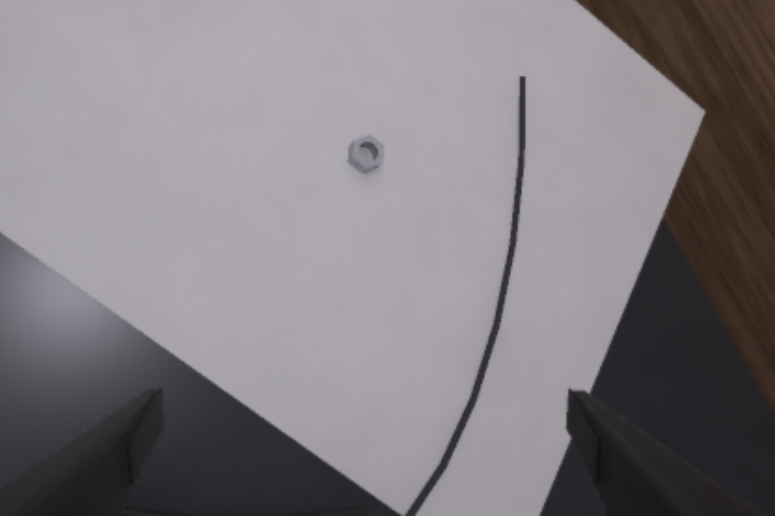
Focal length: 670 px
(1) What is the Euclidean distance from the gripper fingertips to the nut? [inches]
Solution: Around 11.2 inches.
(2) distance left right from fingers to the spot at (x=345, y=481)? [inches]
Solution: Left 0.5 inches.
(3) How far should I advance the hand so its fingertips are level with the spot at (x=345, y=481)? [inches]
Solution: Around 7.8 inches.
